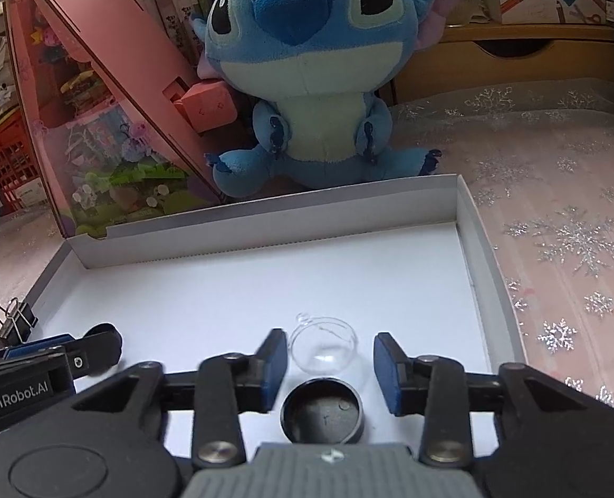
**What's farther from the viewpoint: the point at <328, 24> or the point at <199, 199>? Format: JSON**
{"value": "point at <199, 199>"}

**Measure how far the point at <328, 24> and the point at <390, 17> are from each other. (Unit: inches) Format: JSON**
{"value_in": 1.6}

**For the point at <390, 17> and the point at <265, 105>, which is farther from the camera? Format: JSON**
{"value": "point at <265, 105>"}

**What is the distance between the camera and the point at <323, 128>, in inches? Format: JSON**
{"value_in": 9.7}

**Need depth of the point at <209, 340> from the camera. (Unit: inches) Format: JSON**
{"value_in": 8.0}

